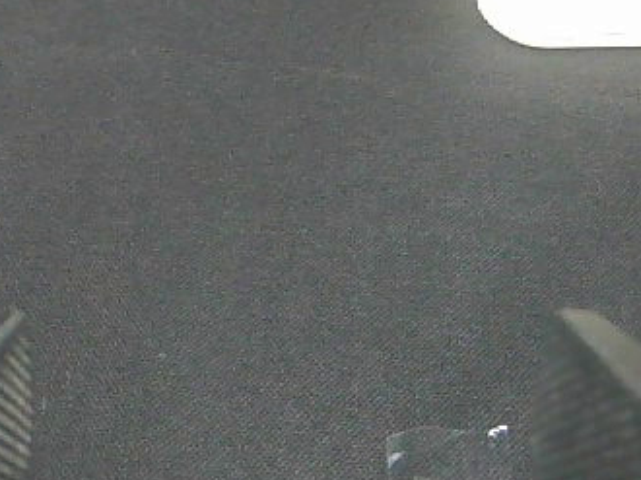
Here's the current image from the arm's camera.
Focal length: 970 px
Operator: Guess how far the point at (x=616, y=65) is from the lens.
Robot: ~0.453 m
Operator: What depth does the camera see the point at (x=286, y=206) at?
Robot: ~0.393 m
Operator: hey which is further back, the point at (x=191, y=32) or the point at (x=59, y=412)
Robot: the point at (x=191, y=32)
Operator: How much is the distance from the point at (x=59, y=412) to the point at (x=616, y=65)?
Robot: ~0.290 m
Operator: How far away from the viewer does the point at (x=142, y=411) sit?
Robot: ~0.345 m
